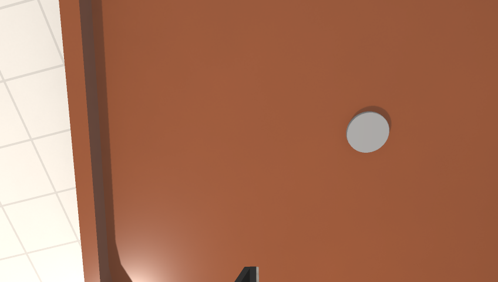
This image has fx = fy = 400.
the coin located at 367,131 or the spot at pixel 174,173 closer to fingers
Answer: the coin located at 367,131
would 4.8 cm of forward travel leave the gripper short of the tray located at 267,147
Answer: yes
Should the end effector go left or right so it's aligned with the tray located at 267,147?
Answer: left
Work out how much the end effector should move sideways and vertically to point at the spot at pixel 266,278.
Answer: left by 3.2 cm and down by 8.1 cm
Please say distance from gripper finger tip until the spot at pixel 354,210.
Answer: 9.5 cm
How far to go forward till I'm level with the spot at pixel 266,278?
Answer: 7.8 cm
